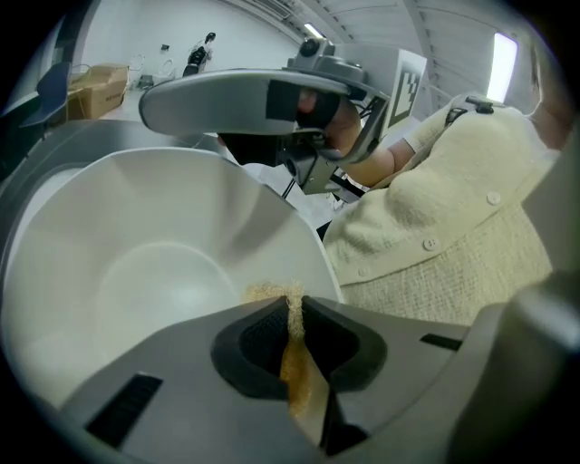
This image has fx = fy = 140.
Prompt: the depth at pixel [173, 197]? No need to be exact.
Response: 127 mm

Prompt: the depth at pixel [170, 218]? No need to be exact.
Response: 134 mm

Prompt: the depth at pixel [233, 210]? No need to be exact.
Response: 141 mm

Prompt: the depth at pixel [219, 216]? No need to be exact.
Response: 147 mm

Prompt: the depth at pixel [227, 323]? No need to be exact.
Response: 46 mm

Prompt: the depth at pixel [195, 158]? No need to be exact.
Response: 111 mm

